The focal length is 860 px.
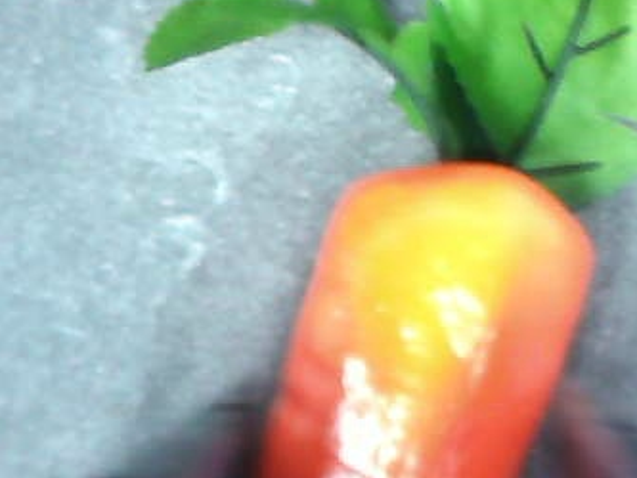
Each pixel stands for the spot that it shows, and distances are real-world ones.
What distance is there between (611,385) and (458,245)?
4.9cm

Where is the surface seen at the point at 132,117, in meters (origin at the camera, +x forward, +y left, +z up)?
(0.162, 0.033, 0.022)

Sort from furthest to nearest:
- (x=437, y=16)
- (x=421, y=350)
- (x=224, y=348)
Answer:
(x=224, y=348) > (x=437, y=16) > (x=421, y=350)

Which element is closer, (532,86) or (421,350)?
(421,350)

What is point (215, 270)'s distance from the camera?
0.499ft

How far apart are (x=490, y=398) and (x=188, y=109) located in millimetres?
83

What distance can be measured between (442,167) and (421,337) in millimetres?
23

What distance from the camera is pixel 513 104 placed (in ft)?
0.419

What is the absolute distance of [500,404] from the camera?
10.6 centimetres

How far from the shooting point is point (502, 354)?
0.350 feet

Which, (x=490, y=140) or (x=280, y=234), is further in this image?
(x=280, y=234)

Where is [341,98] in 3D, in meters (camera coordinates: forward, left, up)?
(0.157, -0.004, 0.026)

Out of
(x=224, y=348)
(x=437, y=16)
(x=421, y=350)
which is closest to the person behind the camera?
(x=421, y=350)

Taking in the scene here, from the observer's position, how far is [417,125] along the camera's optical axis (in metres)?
0.148

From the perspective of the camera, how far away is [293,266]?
0.493 feet

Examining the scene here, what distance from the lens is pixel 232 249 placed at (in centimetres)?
15.3

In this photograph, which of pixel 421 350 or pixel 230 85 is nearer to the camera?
pixel 421 350

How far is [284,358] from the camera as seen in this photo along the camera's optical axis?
146mm

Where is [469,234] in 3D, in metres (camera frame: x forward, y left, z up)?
(0.107, -0.019, 0.001)

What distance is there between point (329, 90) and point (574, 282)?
0.209 ft

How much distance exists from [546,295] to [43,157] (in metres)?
0.097

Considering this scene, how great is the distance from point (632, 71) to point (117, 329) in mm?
94

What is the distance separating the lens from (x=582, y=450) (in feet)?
0.347
